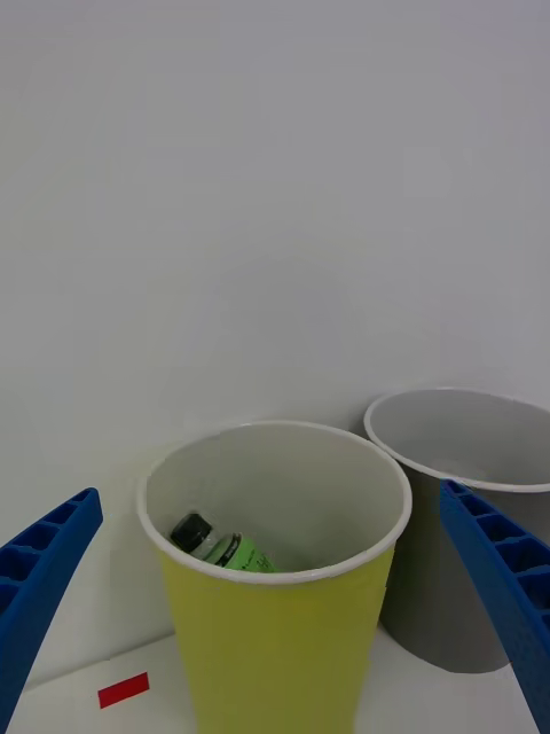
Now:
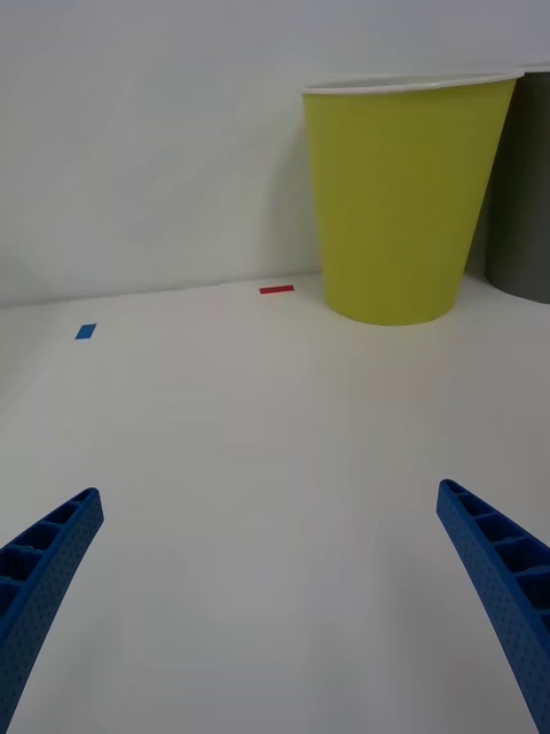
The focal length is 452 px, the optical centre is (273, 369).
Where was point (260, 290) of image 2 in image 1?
[100, 696]
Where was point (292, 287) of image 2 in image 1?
[146, 680]
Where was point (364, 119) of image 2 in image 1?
[242, 604]
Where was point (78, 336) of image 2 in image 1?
out of view
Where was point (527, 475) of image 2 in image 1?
out of view
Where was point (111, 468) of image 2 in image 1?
out of view
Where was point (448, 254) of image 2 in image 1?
[356, 685]
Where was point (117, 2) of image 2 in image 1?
out of view
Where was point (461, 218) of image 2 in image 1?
[367, 651]
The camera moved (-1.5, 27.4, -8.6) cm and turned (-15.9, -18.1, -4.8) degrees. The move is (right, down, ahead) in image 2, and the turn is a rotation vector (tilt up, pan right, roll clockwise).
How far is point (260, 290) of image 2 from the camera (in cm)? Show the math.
In image 1: (100, 696)
Lens distortion: small
With the camera's turn undone = (100, 696) rotated by (15.9, 18.1, 4.8) degrees = (246, 512)
Shift in y = 512 − 290 = 222 px
Pixels from centre = 512 − 369 = 143 px
Depth = (focal length × move down − pixels from centre × move ahead) / shift = (452 × 27.4 − 143 × (-8.6)) / 222 = (12384.8 − (-1229.8)) / 222 = 13614.6 / 222 = 61.3 cm
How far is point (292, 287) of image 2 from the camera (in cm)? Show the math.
In image 1: (146, 680)
Lens distortion: small
With the camera's turn undone = (146, 680) rotated by (15.9, 18.1, 4.8) degrees = (283, 509)
Shift in y = 509 − 287 = 222 px
Pixels from centre = 509 − 369 = 140 px
Depth = (focal length × move down − pixels from centre × move ahead) / shift = (452 × 27.4 − 140 × (-8.6)) / 222 = (12384.8 − (-1204)) / 222 = 13588.8 / 222 = 61.2 cm
